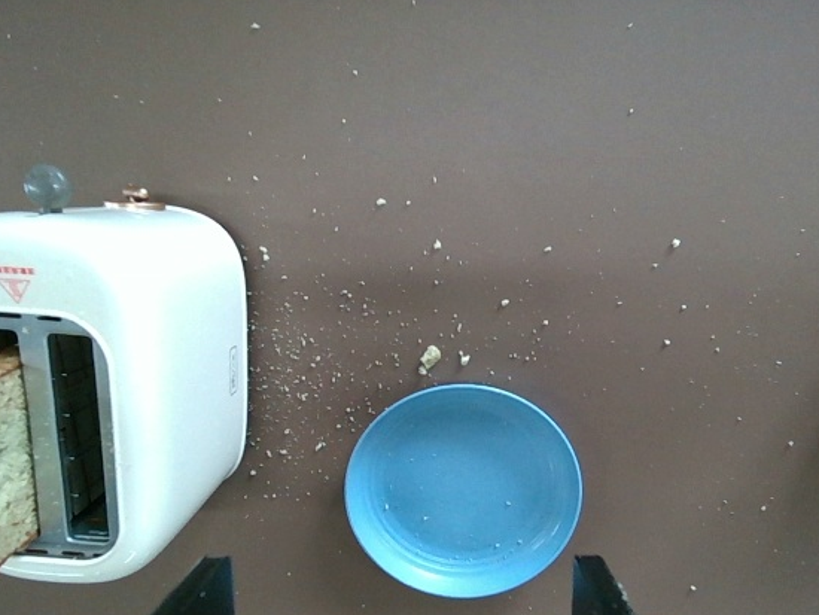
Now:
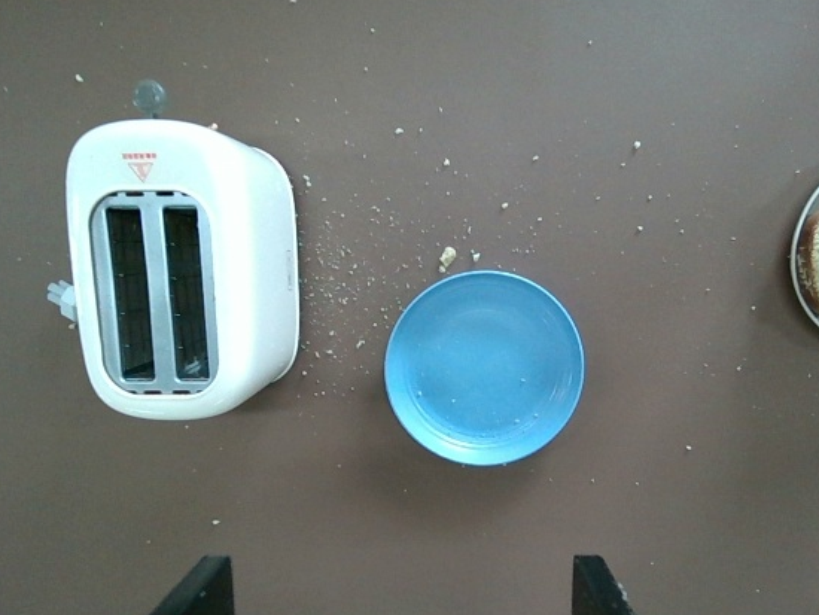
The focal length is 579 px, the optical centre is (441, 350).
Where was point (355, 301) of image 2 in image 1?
[316, 398]
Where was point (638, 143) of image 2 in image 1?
[676, 241]
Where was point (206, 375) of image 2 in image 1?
[106, 533]
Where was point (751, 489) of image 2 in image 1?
out of view
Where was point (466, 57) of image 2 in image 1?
[472, 116]
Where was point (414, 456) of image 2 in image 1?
[376, 571]
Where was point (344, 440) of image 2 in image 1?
[296, 547]
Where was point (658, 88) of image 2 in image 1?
[711, 175]
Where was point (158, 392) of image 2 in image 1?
[44, 552]
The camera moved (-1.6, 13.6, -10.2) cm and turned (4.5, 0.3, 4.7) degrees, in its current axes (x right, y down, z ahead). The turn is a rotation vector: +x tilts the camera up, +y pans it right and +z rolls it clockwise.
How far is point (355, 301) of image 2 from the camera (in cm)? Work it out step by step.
Same point in image 1: (316, 398)
Lens distortion: small
Without the rotation = (316, 398) rotated by (-4.5, -0.3, -4.7) degrees = (318, 455)
Shift in y = 455 - 301 = 154 px
Pixels from centre = 455 - 350 = 105 px
Depth = (focal length · move down - pixels from centre · move ahead) / shift = (579 · 13.6 - 105 · (-10.2)) / 154 = (7874.4 - (-1071)) / 154 = 8945.4 / 154 = 58.1 cm
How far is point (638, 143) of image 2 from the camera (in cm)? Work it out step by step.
Same point in image 1: (676, 241)
Lens distortion: small
Without the rotation = (676, 241) rotated by (-4.5, -0.3, -4.7) degrees = (662, 269)
Shift in y = 269 - 143 = 126 px
Pixels from centre = 269 - 350 = -81 px
Depth = (focal length · move down - pixels from centre · move ahead) / shift = (579 · 13.6 - (-81) · (-10.2)) / 126 = (7874.4 - 826.2) / 126 = 7048.2 / 126 = 55.9 cm
